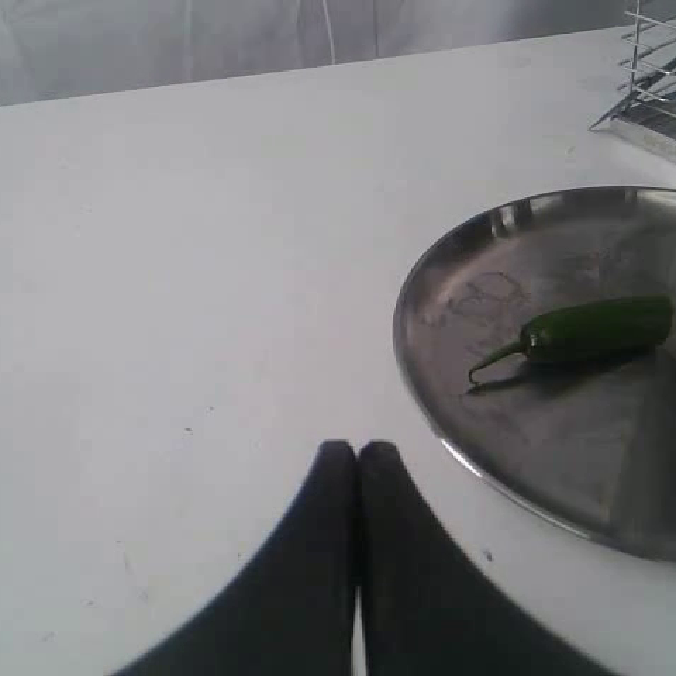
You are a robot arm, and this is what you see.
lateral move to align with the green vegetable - 12.7cm right
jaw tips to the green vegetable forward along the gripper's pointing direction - 20.5cm
